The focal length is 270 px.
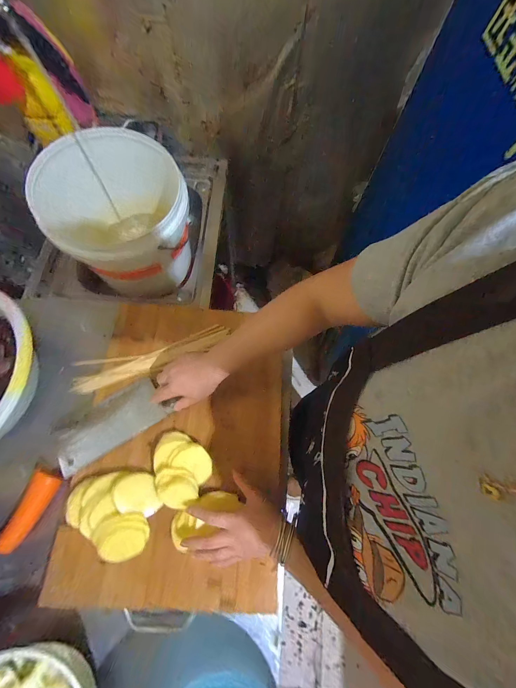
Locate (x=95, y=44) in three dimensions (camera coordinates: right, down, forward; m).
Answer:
(-0.455, -0.838, 0.746)

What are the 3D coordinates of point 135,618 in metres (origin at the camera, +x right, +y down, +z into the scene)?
(-0.191, 0.428, 0.417)

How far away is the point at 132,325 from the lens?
1.861 feet

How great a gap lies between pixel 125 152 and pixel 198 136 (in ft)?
1.381

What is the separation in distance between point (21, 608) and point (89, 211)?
884mm

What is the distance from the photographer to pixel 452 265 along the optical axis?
17.7cm

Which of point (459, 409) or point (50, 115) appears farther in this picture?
point (50, 115)

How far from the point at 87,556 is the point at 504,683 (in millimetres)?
499

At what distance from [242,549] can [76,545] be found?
0.849 feet

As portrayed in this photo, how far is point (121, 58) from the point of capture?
0.779 m

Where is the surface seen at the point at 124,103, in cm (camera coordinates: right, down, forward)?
(-44.4, -80.2, 88.7)

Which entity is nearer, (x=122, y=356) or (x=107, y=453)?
(x=107, y=453)

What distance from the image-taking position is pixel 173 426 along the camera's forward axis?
19.27 inches

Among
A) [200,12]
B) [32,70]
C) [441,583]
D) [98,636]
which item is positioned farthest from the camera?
[200,12]

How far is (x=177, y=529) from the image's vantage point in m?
0.434

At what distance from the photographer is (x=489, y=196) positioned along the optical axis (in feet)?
0.541

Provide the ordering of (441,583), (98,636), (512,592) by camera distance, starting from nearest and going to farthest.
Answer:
(512,592)
(441,583)
(98,636)

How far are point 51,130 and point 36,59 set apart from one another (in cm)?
12.6

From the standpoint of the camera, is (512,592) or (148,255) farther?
(148,255)

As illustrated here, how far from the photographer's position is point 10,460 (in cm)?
51.8

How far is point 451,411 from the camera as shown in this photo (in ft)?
0.563

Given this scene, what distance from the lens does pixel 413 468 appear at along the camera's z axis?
0.611 feet

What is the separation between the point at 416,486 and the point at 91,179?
3.055 ft
